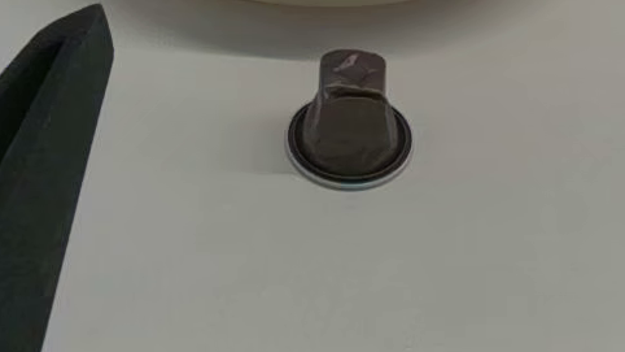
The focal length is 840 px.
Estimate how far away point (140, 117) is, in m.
0.244
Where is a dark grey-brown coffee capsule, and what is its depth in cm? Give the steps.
Pixel: (350, 124)
Edges: (326, 186), (385, 65)
Size in the image = sqrt((385 - 326)**2 + (186 - 65)**2) = 135 px
Actual size ~ 3.8 cm
Depth = focal length * actual size / size in the image = 840 * 3.8 / 135 = 23.6 cm
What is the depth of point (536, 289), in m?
0.207
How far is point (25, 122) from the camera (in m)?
0.094
